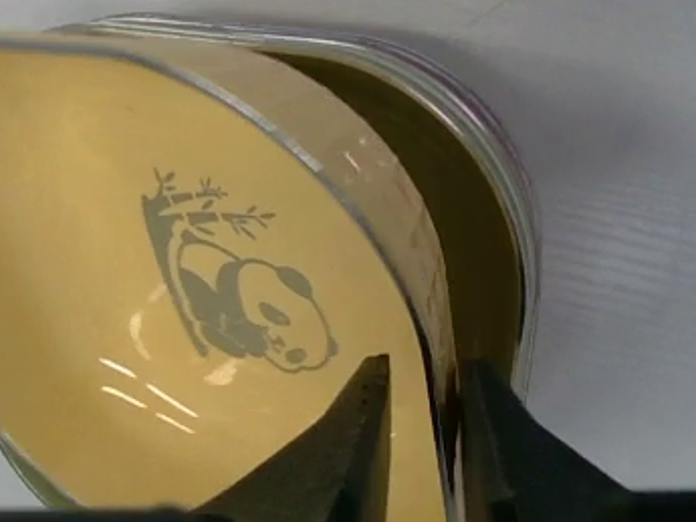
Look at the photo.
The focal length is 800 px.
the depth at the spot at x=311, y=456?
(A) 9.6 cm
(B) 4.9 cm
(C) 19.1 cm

A

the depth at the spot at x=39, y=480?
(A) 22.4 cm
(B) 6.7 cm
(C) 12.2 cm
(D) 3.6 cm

A

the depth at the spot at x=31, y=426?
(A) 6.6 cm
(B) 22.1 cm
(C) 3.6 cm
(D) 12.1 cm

B

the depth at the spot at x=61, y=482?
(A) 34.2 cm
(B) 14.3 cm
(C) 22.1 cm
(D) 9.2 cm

C

